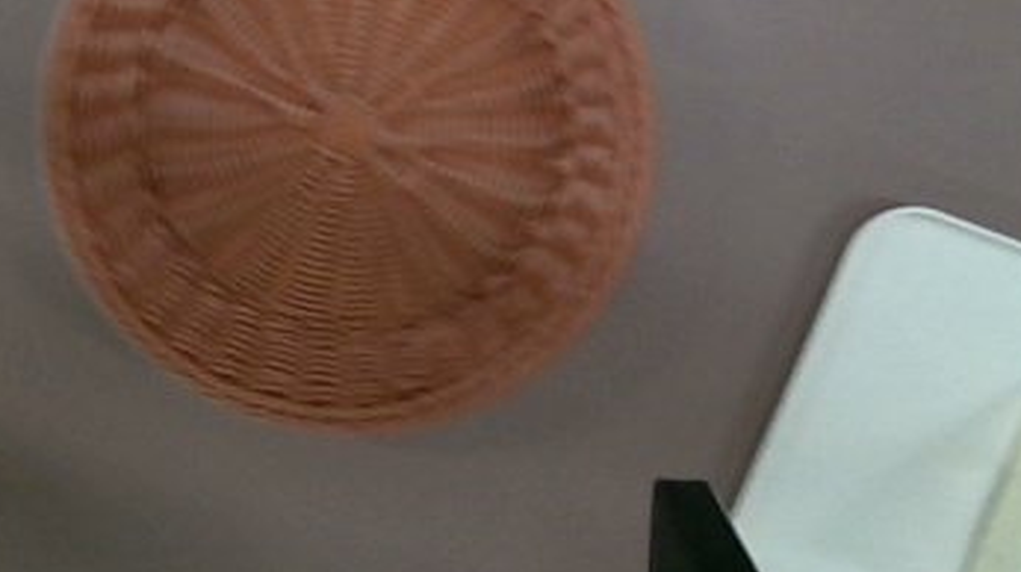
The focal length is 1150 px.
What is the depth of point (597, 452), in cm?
61.6
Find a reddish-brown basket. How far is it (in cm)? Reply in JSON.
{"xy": [352, 128], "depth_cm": 58.6}
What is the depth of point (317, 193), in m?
0.59
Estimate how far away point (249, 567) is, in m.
0.63
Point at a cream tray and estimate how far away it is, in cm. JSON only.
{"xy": [874, 414], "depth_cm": 60.5}
